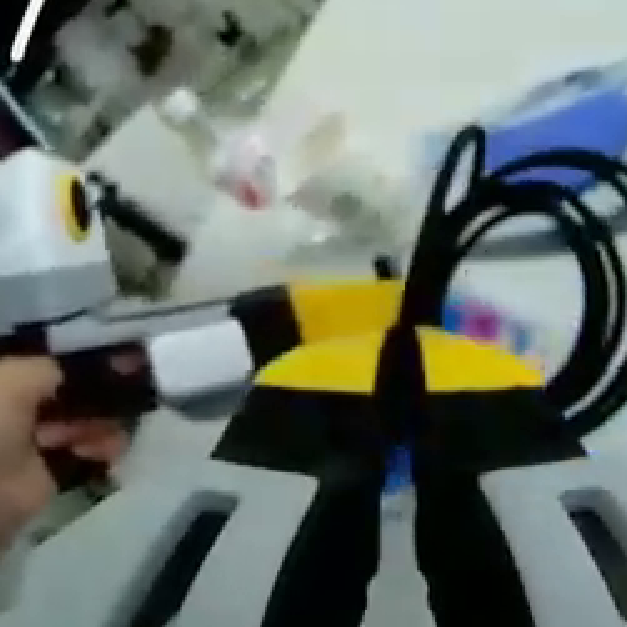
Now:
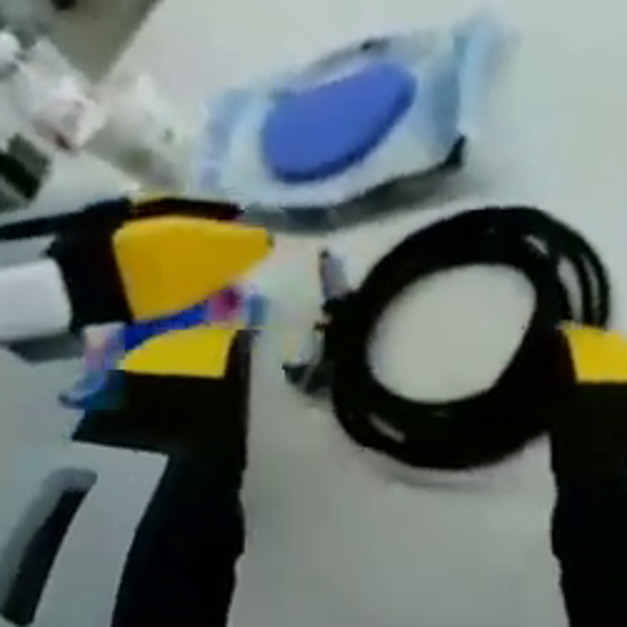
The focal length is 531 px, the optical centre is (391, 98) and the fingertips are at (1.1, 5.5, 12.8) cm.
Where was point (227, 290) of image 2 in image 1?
[483, 317]
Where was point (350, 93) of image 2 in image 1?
[575, 120]
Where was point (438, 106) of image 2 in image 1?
out of view
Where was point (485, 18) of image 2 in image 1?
out of view
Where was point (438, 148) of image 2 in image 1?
out of view
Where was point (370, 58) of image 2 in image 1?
[580, 88]
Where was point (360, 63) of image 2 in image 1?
[571, 94]
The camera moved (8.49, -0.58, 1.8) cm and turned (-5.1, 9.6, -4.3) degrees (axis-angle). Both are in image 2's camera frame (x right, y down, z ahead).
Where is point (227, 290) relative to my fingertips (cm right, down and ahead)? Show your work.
Match in image 1: (483, 317)
Lens distortion: too large to triangulate
Estimated depth ≈ 26.4 cm
Right of the camera ≈ -8.9 cm
Down from the camera ≈ 10.4 cm
Offset = (right, down, depth) - fingertips = (-8.9, 10.4, 26.4) - (1.1, 5.5, 12.8) = (-10.0, 4.9, 13.6) cm
Between the fingers? no
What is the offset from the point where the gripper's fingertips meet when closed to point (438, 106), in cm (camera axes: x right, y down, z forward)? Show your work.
Match in image 1: out of view, so can't triangulate
Estimated depth ≈ 26.0 cm
Right of the camera = (x - centre x) · depth / focal length = (438 - 391) · 26.0 / 531 = 2.3 cm
Down from the camera = (y - centre y) · depth / focal length = (106 - 98) · 26.0 / 531 = 0.4 cm
Offset = (right, down, depth) - fingertips = (2.3, 0.4, 26.0) - (1.1, 5.5, 12.8) = (1.2, -5.1, 13.2) cm
Between the fingers? no
